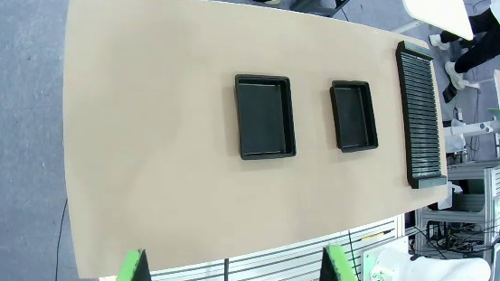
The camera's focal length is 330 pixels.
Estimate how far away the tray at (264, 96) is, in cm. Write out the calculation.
Actual size ≈ 18.7 cm
Opposite edges: (262, 76), (268, 157)
Size in the image = √((268 - 262)² + (157 - 76)²) = 81 px
Distance = focal length × actual size / size in the image = 330 × 18.7 / 81 = 76.2 cm
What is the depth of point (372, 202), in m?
0.88
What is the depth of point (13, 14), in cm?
124.3
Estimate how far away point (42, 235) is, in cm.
128.7
